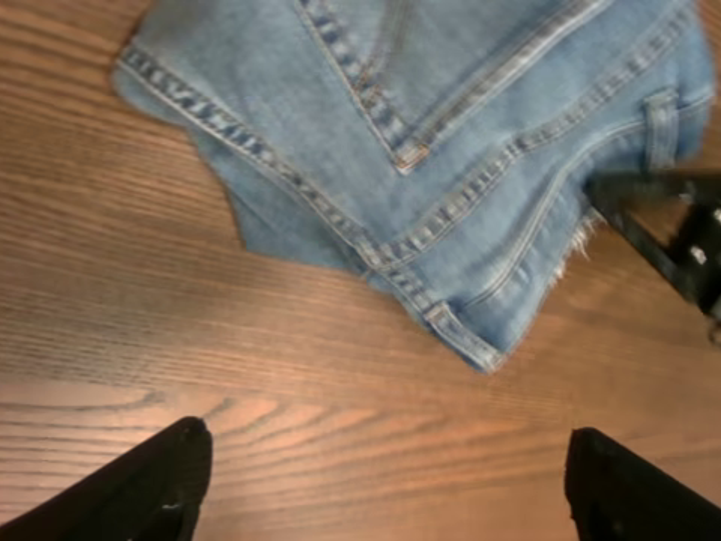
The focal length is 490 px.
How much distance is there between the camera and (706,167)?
327 mm

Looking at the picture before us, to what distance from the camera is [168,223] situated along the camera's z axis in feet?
0.795

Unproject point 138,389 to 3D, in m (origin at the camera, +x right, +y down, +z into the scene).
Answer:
(-0.115, 0.062, 0.261)

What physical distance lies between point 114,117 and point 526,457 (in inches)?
13.22

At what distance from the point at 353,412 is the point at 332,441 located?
0.022m

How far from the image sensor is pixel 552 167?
10.14 inches

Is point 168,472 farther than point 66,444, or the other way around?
point 66,444

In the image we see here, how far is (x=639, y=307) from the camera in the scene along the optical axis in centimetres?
34.3

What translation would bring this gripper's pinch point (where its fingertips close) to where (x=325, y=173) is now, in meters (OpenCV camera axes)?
(-0.022, -0.081, 0.144)

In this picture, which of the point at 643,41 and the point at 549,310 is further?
the point at 549,310

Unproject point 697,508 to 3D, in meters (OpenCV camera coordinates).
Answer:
(0.043, 0.031, 0.059)

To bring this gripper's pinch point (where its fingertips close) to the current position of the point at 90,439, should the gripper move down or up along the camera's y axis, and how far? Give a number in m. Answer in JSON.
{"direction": "down", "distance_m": 0.054}

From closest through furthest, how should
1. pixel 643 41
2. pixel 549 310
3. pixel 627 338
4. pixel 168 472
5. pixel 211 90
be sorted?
pixel 168 472 → pixel 211 90 → pixel 643 41 → pixel 549 310 → pixel 627 338

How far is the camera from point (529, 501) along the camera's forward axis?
1.197ft

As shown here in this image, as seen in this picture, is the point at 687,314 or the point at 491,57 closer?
the point at 491,57

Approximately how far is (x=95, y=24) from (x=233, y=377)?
0.588ft

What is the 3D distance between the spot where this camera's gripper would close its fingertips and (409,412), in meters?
0.225

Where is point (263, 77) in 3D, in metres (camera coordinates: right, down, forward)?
(-0.044, -0.088, 0.226)

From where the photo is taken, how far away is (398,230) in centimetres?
25.0

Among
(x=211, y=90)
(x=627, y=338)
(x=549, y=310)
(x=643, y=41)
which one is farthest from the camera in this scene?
(x=627, y=338)

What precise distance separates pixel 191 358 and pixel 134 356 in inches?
1.07

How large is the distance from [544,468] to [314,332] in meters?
0.217

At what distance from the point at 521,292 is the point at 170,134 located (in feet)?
0.652

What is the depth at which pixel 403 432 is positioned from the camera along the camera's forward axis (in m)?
0.315

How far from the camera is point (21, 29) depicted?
20.8 centimetres

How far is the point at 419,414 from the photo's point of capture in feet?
1.030

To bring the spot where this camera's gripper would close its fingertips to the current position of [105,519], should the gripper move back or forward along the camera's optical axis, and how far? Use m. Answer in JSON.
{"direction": "back", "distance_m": 0.030}
